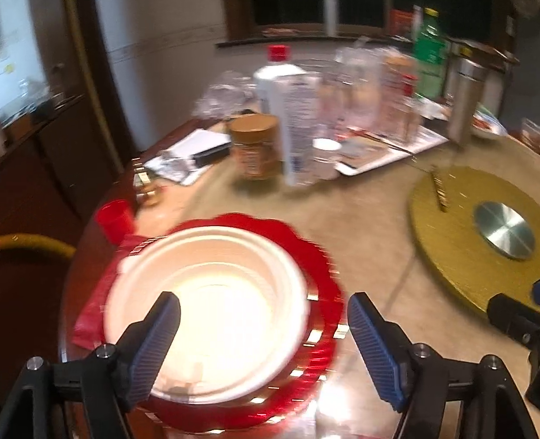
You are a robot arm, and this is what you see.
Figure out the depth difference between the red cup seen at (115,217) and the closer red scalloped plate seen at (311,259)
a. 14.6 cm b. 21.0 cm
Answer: a
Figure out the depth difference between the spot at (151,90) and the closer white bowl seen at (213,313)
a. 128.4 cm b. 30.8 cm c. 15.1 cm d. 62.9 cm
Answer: a
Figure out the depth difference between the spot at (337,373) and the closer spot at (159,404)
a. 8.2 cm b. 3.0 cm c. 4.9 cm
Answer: a
